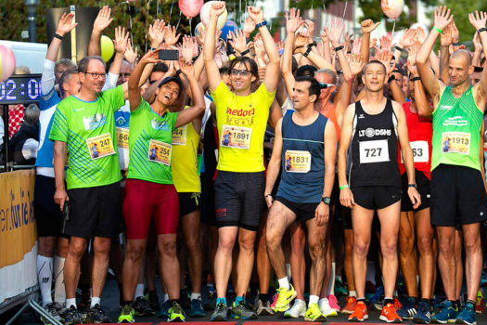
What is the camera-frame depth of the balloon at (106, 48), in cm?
2481.2
